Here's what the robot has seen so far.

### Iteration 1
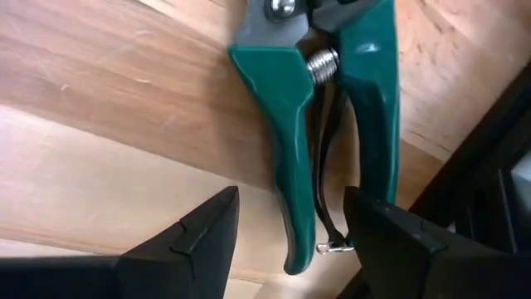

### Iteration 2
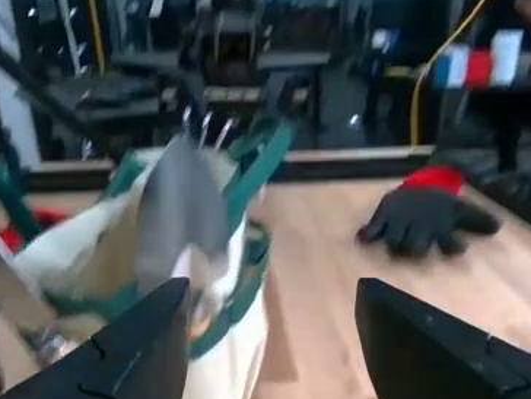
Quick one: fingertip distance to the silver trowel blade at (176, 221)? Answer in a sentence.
The silver trowel blade at (176, 221) sits 91 mm from the gripper's fingertips.
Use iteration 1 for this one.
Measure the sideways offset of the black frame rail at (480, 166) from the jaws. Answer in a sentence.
I need to move sideways to line up with the black frame rail at (480, 166), and the move is 84 mm to the right.
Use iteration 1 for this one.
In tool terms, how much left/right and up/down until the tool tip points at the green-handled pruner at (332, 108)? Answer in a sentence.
The sideways and vertical offset from the gripper's axis to the green-handled pruner at (332, 108) is 12 mm to the right and 36 mm up.
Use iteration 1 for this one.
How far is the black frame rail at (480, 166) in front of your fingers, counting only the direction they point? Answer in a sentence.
The axial distance from the jaws to the black frame rail at (480, 166) is 16 mm.
